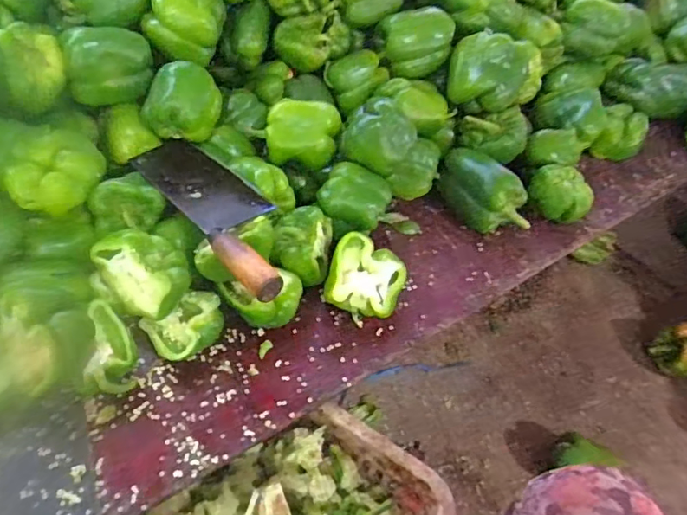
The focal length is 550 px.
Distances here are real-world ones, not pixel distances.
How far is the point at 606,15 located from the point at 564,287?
523mm

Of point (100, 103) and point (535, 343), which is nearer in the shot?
point (100, 103)

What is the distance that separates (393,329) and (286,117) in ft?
0.972

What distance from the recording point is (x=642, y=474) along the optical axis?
37.11 inches

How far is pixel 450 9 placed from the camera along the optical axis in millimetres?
829

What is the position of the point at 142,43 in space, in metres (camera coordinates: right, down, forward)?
(-0.249, -0.265, 0.664)

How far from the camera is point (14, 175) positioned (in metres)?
0.552

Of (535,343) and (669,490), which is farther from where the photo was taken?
(535,343)

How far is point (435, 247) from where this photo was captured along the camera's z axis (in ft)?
2.531

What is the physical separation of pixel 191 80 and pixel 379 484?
1.692 ft

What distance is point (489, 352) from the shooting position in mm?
1059

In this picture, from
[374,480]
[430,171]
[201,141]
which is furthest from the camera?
[430,171]

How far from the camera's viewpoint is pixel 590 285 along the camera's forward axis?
3.955 feet

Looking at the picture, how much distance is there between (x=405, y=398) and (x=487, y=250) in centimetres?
32.5

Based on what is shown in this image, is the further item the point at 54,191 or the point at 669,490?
the point at 669,490

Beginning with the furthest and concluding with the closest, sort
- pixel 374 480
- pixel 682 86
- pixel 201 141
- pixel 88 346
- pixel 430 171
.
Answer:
1. pixel 682 86
2. pixel 430 171
3. pixel 201 141
4. pixel 374 480
5. pixel 88 346

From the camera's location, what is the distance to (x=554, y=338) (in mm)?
1118

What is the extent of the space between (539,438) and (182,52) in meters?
0.813

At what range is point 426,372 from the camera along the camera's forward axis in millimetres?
1000

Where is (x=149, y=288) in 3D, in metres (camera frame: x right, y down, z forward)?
(-0.206, 0.033, 0.569)

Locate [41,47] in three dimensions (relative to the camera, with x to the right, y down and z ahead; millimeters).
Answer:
(-346, -241, 604)

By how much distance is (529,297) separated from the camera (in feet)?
3.802

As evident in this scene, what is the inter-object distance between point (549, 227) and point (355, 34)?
0.396 meters
